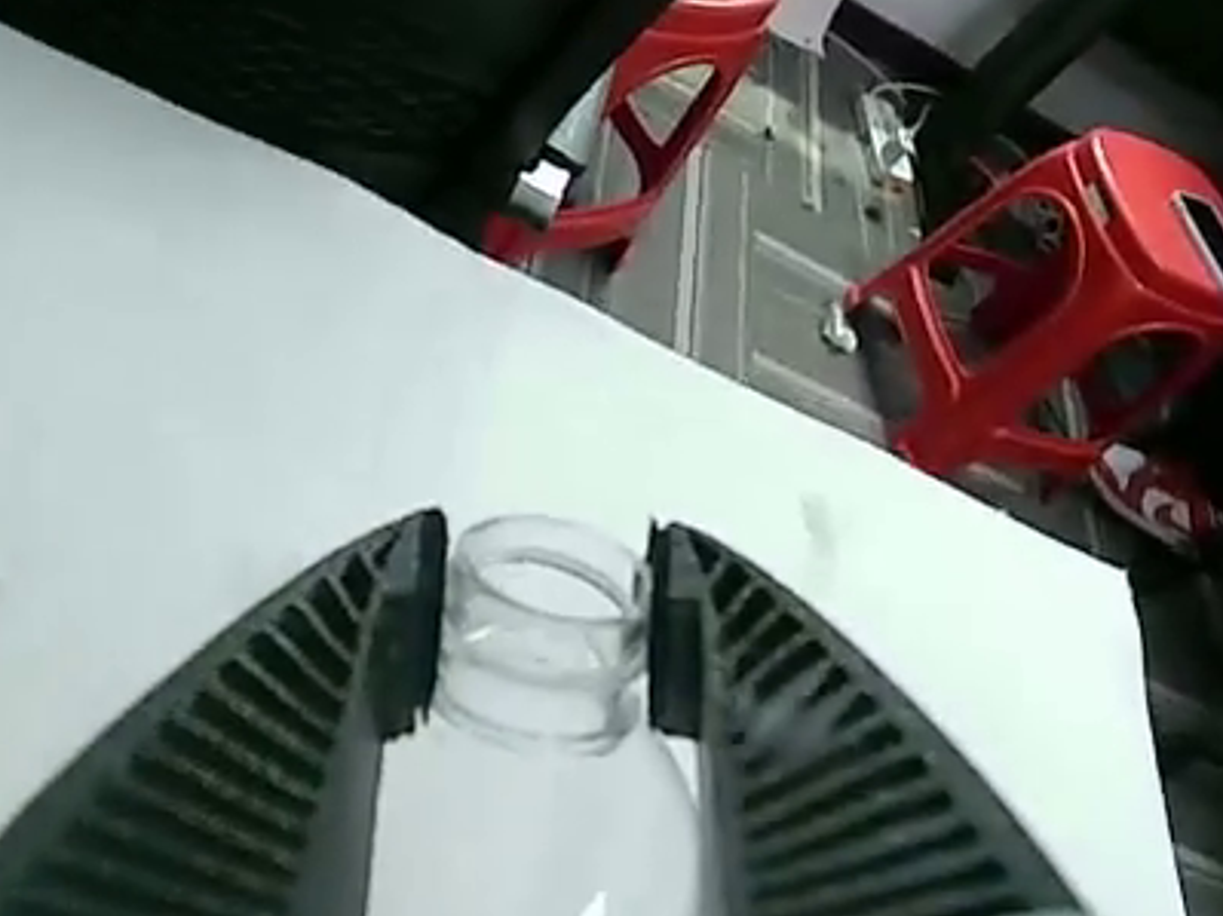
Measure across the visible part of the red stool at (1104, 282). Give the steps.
Actual size ~ 45.5 cm
Edge pixels: (892, 434), (1221, 199)
Size in the image = sqrt((1221 - 892)**2 + (434 - 199)**2) = 404 px
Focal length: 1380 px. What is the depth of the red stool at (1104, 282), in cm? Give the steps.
Depth = focal length * actual size / size in the image = 1380 * 45.5 / 404 = 155.4 cm
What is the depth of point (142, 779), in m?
0.09
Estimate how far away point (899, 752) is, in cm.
10.0
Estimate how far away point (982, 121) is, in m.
2.12
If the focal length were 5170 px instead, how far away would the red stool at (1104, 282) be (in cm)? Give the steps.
Depth = focal length * actual size / size in the image = 5170 * 45.5 / 404 = 582.3 cm
